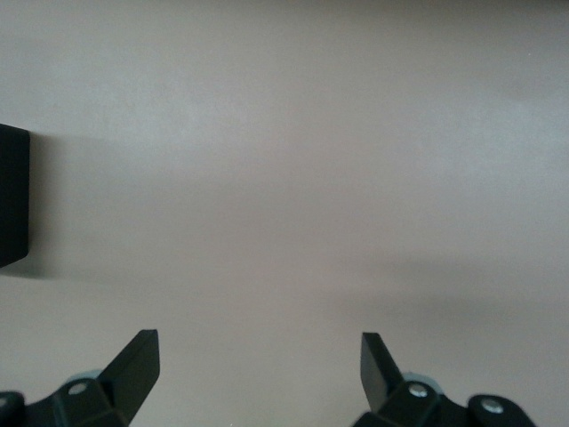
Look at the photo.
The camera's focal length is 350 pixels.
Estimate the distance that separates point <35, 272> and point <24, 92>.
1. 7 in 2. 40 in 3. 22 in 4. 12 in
4
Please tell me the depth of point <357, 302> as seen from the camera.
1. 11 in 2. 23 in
2
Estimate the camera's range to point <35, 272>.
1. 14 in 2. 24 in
2
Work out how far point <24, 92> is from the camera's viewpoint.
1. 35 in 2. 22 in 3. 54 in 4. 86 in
2
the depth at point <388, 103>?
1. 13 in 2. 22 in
2
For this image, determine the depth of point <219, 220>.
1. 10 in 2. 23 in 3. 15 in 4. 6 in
2
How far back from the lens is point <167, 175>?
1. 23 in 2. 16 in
1
